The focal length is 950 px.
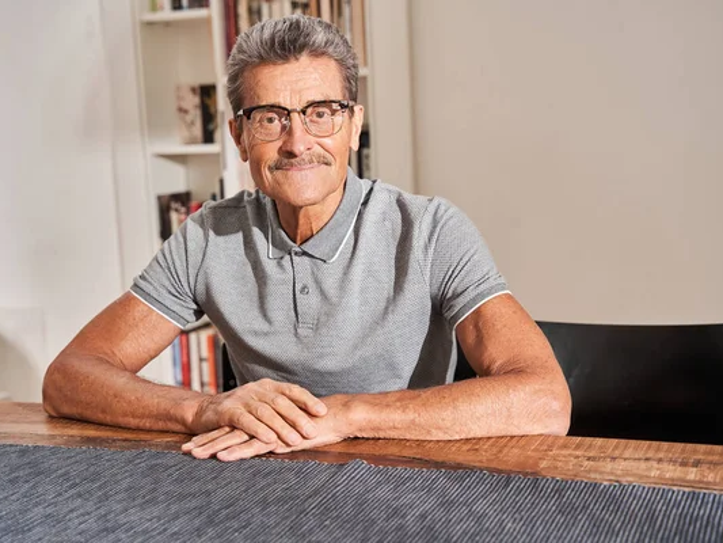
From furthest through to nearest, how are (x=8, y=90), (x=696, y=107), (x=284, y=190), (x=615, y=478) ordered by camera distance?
(x=8, y=90), (x=696, y=107), (x=284, y=190), (x=615, y=478)

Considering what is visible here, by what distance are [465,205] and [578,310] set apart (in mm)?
503

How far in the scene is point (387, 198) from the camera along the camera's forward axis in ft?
5.86

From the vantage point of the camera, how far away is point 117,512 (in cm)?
109

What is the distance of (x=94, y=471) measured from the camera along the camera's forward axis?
4.04 feet

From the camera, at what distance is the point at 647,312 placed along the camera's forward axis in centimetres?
298

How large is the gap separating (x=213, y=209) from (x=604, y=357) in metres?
0.79

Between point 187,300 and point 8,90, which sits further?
point 8,90

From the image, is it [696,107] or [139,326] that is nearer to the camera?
[139,326]

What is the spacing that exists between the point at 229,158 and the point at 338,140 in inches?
64.1

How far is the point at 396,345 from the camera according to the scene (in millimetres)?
1686

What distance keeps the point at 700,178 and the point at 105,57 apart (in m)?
2.15

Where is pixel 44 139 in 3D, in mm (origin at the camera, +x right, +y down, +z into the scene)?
(-1192, -497, 3548)

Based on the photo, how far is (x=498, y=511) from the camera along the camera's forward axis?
1.02m

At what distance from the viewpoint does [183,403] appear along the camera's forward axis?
144cm

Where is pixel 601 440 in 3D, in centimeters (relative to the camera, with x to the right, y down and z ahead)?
(32, 23, 127)

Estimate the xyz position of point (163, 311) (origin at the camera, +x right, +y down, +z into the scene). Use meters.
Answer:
(-0.38, 0.08, 1.80)

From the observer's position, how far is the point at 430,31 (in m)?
3.12

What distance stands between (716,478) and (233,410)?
65 cm

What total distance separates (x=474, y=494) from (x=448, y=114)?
2215 millimetres

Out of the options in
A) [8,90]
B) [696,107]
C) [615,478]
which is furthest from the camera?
[8,90]

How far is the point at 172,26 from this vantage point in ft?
11.8
